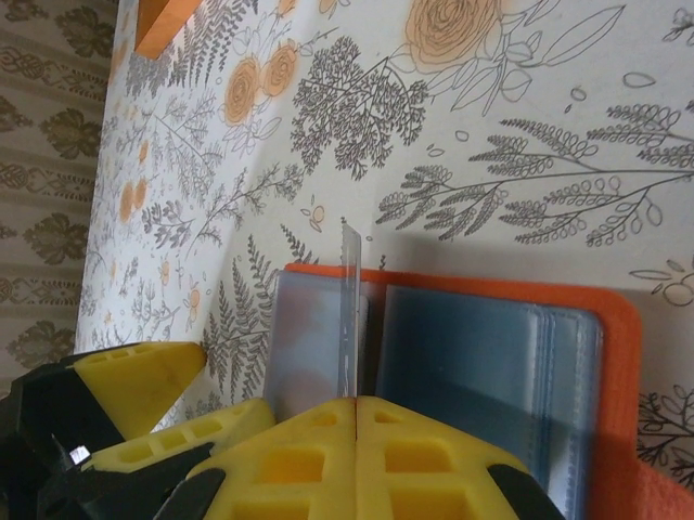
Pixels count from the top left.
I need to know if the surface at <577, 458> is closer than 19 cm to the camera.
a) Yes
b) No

a

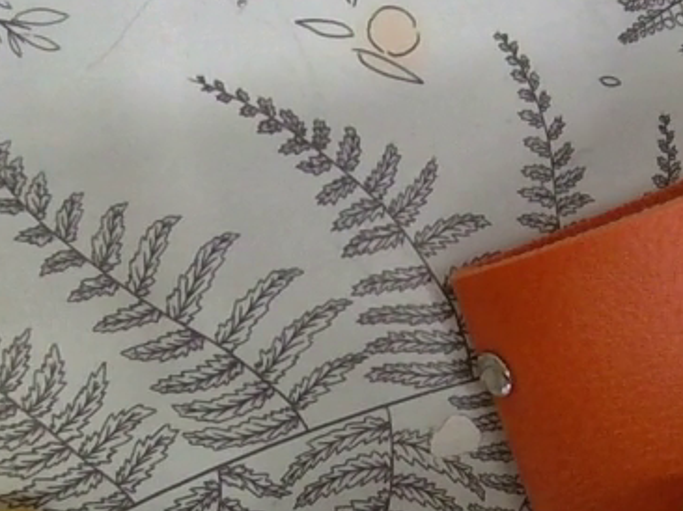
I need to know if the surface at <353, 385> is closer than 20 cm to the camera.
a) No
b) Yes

b

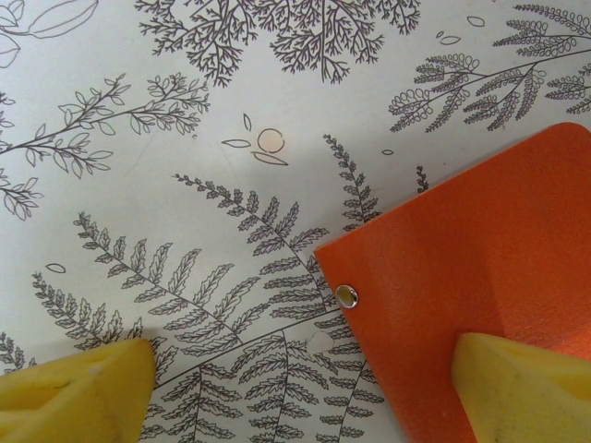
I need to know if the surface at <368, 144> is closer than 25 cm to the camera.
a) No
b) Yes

b

